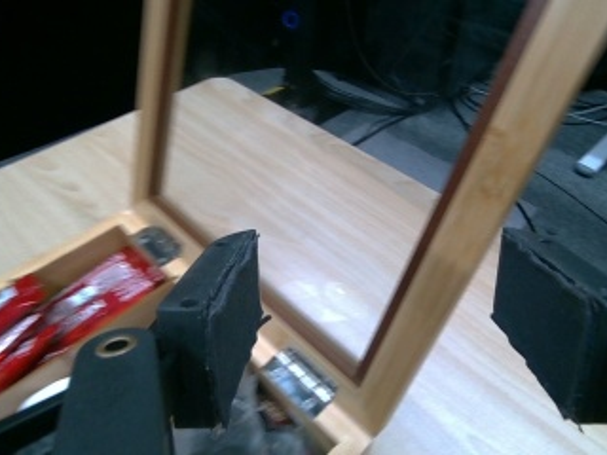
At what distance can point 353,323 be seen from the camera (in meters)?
0.208

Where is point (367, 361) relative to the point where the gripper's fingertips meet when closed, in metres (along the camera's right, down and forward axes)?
(0.010, 0.056, 0.079)

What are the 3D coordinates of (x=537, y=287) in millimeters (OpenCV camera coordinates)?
(47, 12, 78)

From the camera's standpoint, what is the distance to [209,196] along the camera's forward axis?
0.276 metres

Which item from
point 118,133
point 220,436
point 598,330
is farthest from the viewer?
point 118,133

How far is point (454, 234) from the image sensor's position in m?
0.148

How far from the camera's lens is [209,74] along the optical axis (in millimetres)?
278

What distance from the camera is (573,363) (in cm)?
6.7

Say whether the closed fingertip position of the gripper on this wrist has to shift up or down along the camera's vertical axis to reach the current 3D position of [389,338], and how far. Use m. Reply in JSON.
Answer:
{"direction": "down", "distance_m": 0.042}

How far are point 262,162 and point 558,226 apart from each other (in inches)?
49.70

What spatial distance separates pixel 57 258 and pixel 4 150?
117.4 cm

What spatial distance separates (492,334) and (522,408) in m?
0.056

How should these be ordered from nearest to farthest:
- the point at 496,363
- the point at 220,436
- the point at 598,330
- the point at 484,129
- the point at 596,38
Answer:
1. the point at 598,330
2. the point at 596,38
3. the point at 484,129
4. the point at 220,436
5. the point at 496,363

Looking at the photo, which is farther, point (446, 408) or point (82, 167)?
point (82, 167)

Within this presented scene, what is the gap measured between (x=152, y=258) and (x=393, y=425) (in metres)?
0.192

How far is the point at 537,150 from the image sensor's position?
0.126 metres

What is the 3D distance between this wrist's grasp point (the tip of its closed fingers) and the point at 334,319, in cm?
11.2

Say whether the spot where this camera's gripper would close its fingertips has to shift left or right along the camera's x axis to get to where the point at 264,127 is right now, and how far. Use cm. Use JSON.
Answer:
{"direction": "left", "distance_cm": 4.6}

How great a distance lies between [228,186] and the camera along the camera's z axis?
0.899 ft

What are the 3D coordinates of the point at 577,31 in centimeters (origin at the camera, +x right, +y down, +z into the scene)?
(8.1, -5.8, 11.3)

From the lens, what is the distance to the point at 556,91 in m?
0.120

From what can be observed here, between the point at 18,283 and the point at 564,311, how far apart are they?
0.291 m

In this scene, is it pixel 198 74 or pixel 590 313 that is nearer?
pixel 590 313

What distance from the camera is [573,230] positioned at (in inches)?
47.71

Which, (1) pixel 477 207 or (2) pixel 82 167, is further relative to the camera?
(2) pixel 82 167

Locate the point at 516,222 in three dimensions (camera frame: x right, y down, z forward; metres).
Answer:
(0.677, -0.015, 1.247)

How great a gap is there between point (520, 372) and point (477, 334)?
3.9 centimetres
